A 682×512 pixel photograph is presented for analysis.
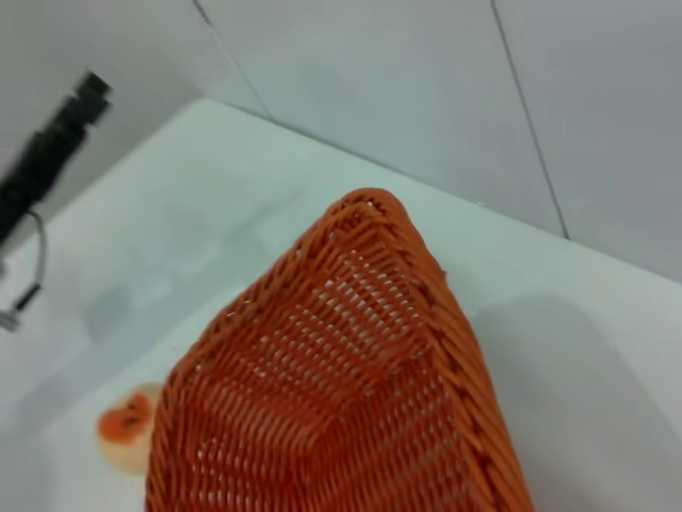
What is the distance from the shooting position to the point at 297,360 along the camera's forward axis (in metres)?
0.400

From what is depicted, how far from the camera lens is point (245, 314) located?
376mm

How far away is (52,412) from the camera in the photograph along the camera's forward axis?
1.768 feet

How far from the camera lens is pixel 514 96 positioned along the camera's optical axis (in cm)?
35.2

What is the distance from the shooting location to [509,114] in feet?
1.210

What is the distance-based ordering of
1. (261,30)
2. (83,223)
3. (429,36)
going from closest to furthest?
(429,36)
(261,30)
(83,223)

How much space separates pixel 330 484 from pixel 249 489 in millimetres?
47

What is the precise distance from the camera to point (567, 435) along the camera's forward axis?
0.337m

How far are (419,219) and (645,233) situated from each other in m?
0.179

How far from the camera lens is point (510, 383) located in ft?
1.218

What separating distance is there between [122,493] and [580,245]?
1.139 feet

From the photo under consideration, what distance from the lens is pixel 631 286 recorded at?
1.244 ft

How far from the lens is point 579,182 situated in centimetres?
36.9

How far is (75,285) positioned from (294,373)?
35.8 cm

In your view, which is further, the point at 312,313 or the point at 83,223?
the point at 83,223

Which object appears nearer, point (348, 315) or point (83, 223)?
point (348, 315)

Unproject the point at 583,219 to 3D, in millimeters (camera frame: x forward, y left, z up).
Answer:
(392, -142, 23)

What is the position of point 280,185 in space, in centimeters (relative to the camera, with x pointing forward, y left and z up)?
(61.8, 6.5, 7.0)

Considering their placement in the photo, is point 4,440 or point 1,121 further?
point 1,121

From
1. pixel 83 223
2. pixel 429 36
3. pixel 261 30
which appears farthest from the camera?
pixel 83 223

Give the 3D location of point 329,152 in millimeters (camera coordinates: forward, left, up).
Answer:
(618, 18, 101)

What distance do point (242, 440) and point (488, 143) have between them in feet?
0.780

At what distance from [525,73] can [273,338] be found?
0.206 m
